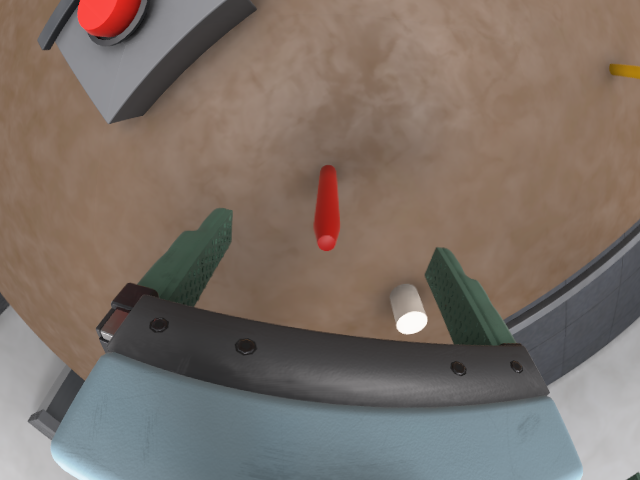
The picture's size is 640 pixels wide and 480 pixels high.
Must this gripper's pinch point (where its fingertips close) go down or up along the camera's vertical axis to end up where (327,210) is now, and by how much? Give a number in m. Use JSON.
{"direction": "up", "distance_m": 0.020}

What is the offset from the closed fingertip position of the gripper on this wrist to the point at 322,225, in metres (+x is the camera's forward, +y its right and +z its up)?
(0.006, -0.006, 0.010)

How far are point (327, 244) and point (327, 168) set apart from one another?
12.8cm

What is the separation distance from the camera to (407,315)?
0.971ft

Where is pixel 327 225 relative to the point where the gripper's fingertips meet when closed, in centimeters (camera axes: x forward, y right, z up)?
(0.5, -0.4, 1.0)

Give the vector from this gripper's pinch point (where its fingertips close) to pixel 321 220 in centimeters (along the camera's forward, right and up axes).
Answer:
(1.0, -0.7, 1.3)

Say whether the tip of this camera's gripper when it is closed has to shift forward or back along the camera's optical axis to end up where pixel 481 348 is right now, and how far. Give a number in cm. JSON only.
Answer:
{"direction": "back", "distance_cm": 8.6}

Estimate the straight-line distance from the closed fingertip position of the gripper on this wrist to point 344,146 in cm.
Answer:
14.3

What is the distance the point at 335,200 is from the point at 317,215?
27 millimetres

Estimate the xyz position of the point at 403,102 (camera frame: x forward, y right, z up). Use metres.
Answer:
(0.238, 0.077, 0.128)

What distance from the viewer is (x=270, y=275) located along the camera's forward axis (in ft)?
1.10

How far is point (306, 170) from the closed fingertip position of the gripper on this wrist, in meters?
0.14

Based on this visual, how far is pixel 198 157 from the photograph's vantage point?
26.9 cm

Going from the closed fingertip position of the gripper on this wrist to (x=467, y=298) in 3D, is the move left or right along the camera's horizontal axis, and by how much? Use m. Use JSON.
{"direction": "right", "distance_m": 0.055}

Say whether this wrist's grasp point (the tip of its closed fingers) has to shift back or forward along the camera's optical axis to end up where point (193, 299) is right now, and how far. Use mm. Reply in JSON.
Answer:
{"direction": "back", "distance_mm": 50}

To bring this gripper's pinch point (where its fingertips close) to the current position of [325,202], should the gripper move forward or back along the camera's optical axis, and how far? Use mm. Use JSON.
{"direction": "forward", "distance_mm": 31}

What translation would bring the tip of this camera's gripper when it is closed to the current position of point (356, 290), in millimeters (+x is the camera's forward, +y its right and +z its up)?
(191, 36, -59)

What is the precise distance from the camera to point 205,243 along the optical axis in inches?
4.41

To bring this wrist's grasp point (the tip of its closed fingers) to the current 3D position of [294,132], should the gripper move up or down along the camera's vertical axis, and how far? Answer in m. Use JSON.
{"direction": "up", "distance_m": 0.103}
